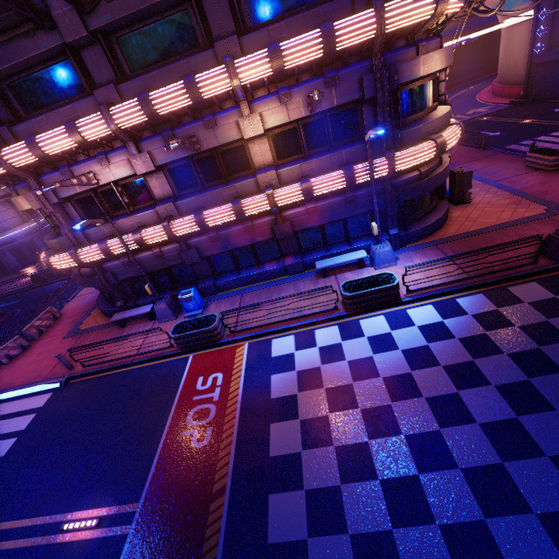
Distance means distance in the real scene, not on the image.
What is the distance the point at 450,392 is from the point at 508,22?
52625 mm

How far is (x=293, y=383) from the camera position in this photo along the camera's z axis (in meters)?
9.59

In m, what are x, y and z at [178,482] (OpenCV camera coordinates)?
(-2.87, 5.77, 7.94)

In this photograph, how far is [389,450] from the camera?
7.09 metres

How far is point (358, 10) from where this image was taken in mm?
9547

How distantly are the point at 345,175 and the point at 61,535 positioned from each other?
1486 centimetres

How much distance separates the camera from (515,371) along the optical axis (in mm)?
7797

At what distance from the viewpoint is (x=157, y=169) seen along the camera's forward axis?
12414 millimetres

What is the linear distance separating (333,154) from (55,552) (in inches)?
620

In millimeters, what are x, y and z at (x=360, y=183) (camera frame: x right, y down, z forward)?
(3692, -4371, 12773)

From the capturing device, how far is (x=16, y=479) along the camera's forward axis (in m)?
9.62

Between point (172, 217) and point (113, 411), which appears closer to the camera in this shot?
point (113, 411)

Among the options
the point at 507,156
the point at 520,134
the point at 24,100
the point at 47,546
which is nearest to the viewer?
the point at 47,546

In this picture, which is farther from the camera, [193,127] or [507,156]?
[507,156]

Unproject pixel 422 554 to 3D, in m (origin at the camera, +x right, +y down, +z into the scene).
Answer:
(2.79, 5.36, 5.45)

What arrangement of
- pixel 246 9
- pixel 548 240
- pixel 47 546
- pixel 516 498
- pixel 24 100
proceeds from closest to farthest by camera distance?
pixel 516 498
pixel 47 546
pixel 246 9
pixel 548 240
pixel 24 100

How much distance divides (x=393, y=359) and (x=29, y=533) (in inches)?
468

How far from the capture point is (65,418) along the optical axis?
11.3 meters

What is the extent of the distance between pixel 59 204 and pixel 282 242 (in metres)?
10.9

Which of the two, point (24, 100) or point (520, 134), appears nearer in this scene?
point (24, 100)

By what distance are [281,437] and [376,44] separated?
524 inches

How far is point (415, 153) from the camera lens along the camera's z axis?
37.6 feet

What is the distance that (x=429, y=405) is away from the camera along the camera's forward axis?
25.3ft
